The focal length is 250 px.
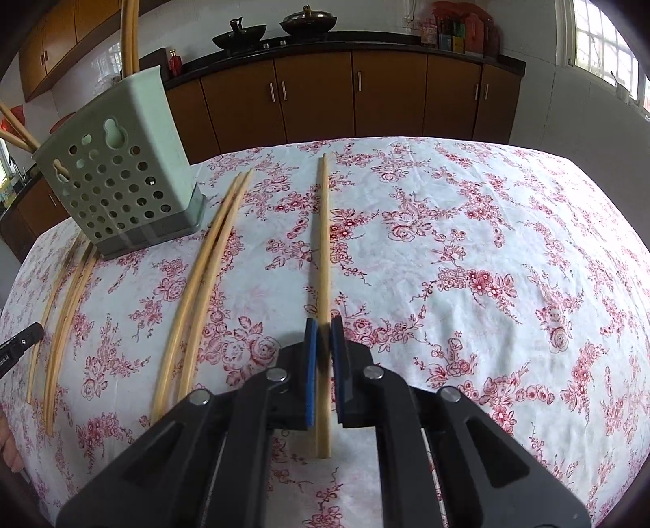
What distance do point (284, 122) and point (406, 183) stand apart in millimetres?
1157

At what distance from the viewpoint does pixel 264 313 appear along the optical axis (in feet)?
0.453

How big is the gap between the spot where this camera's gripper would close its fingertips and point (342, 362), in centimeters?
4.7

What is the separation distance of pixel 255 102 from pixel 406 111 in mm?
794

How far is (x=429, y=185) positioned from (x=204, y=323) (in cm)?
21.6

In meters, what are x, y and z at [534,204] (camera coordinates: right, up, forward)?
(0.227, 0.065, 0.191)

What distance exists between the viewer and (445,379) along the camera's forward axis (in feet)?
0.343

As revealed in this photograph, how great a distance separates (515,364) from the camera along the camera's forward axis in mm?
100

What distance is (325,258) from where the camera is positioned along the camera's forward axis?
0.158m

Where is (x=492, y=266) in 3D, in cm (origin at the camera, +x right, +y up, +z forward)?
(11.8, -0.1, 14.6)

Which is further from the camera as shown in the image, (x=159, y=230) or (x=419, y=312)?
(x=159, y=230)

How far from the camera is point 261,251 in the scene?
0.169 m

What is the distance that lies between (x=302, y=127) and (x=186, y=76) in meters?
0.692

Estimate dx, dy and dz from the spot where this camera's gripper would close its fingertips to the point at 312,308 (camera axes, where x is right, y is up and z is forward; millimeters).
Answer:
(-8, 12, 9)

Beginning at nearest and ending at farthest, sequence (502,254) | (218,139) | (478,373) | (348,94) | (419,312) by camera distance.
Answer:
(478,373)
(419,312)
(502,254)
(348,94)
(218,139)

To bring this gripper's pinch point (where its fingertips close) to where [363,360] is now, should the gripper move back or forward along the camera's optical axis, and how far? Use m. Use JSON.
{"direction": "back", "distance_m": 0.042}

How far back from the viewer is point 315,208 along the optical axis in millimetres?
196

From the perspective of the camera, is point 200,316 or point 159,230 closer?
point 200,316

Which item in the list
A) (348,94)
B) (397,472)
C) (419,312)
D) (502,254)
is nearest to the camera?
(397,472)

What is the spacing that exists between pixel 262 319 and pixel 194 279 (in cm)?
5.9

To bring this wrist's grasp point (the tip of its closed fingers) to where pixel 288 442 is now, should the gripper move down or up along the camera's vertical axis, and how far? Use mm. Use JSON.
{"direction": "down", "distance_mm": 44}

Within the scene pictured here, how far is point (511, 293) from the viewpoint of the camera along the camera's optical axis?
0.427ft

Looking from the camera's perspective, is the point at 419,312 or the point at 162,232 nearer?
the point at 419,312

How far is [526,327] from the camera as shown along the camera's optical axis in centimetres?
11.3

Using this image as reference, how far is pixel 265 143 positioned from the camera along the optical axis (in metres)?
1.204

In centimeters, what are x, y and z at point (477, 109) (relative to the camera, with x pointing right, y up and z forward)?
(93.5, 94.5, 108.1)

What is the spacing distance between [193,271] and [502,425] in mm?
214
